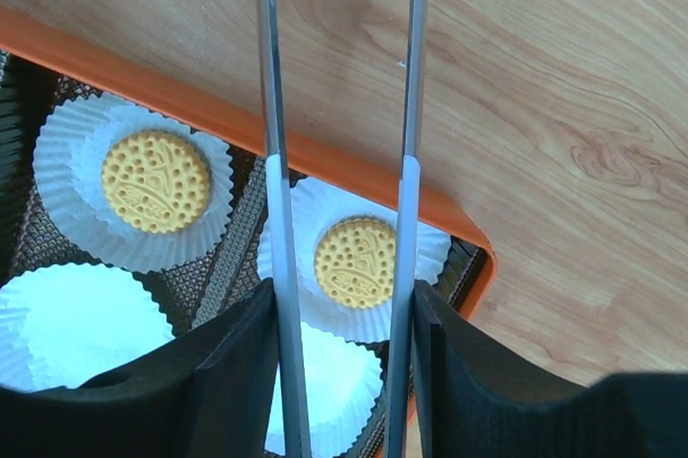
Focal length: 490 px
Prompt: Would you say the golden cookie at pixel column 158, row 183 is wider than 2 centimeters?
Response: Yep.

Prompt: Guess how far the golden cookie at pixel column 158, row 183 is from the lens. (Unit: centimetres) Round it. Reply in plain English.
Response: Measured from the camera, the golden cookie at pixel column 158, row 183 is 22 centimeters away.

